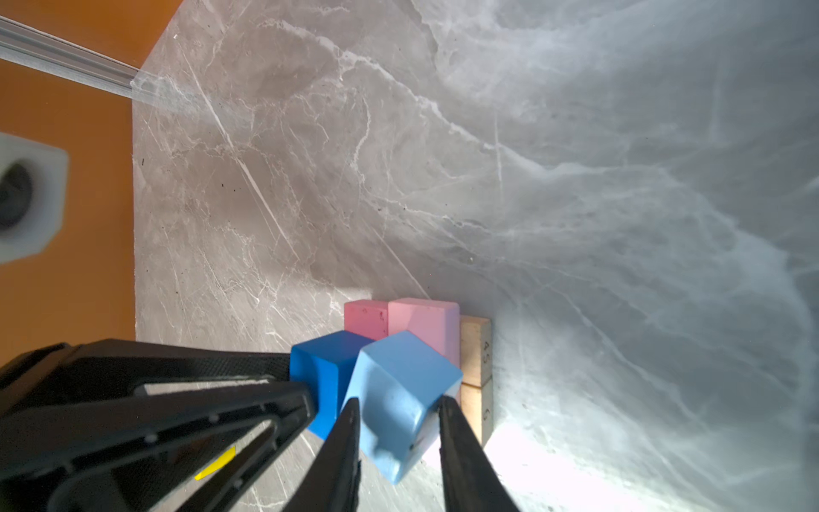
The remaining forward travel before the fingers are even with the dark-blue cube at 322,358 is 22 mm.
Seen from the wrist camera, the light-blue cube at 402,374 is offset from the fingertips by 2 mm to the right.
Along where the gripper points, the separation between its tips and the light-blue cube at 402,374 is 6 mm.
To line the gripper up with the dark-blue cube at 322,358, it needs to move 30 mm to the left.
